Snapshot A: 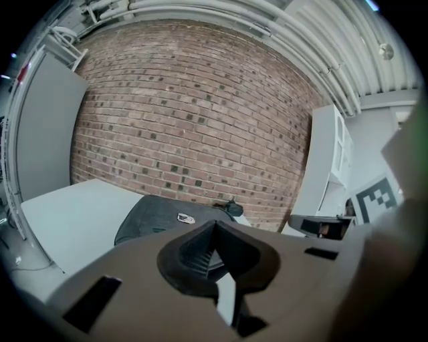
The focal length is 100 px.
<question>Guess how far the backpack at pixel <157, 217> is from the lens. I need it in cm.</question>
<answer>Close to 29.6 cm.</answer>
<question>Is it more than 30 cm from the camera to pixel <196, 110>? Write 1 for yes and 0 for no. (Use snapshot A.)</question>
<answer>1</answer>
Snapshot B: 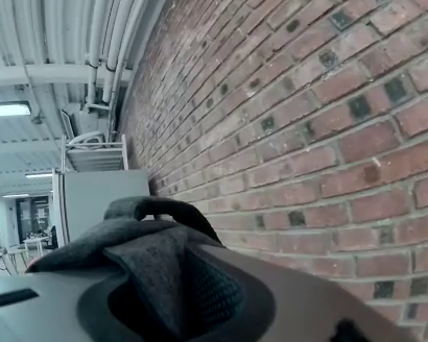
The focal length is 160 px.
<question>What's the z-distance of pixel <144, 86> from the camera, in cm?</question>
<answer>It's about 107.3 cm away.</answer>
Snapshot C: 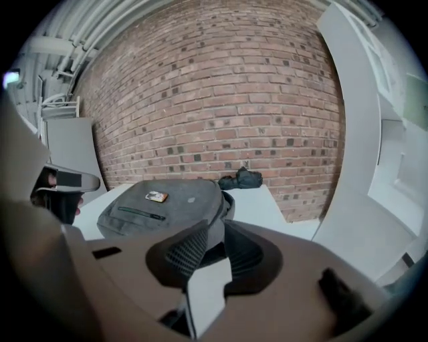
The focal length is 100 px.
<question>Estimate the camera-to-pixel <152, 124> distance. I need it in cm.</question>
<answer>Somewhere near 56.1 cm.</answer>
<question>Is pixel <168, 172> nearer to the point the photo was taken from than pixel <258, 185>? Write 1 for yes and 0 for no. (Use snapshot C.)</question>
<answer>0</answer>
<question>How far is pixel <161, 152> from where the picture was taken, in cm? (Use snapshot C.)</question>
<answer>It's 61.5 cm away.</answer>
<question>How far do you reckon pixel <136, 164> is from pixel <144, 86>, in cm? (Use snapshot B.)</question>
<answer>Looks like 72.3 cm.</answer>
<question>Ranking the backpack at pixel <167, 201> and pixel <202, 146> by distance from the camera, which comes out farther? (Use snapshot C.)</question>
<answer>Probably pixel <202, 146>.</answer>
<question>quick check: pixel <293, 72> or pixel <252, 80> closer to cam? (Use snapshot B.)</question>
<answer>Pixel <293, 72>.</answer>
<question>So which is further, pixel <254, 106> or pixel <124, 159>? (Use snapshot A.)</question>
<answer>I think pixel <254, 106>.</answer>
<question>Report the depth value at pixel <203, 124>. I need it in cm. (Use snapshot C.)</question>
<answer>52.2 cm, roughly.</answer>
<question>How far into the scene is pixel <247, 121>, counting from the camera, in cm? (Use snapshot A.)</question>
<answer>Estimated at 67.1 cm.</answer>
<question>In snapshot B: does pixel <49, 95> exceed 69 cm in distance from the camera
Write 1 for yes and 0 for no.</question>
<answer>1</answer>
